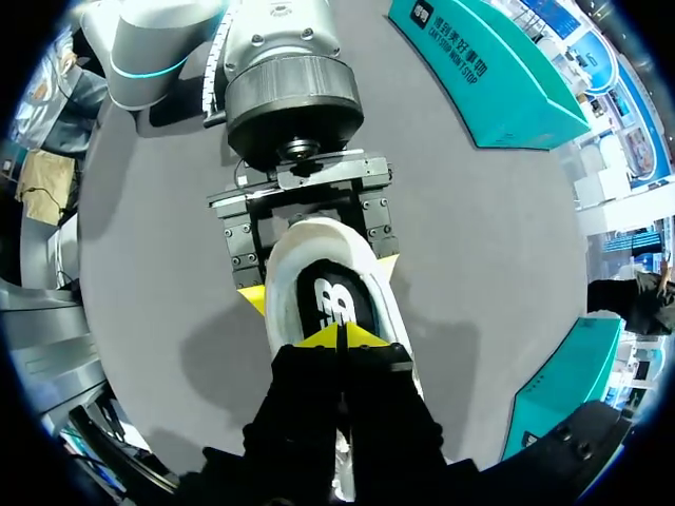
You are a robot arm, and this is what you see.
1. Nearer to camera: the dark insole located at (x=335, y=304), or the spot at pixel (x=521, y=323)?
the dark insole located at (x=335, y=304)
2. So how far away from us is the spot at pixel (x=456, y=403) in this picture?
around 20.9 cm
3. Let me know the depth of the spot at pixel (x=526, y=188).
around 26.9 cm
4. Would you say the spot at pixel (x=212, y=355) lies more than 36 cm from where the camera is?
no
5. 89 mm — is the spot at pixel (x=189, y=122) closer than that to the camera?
no
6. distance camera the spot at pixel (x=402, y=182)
around 22.9 cm
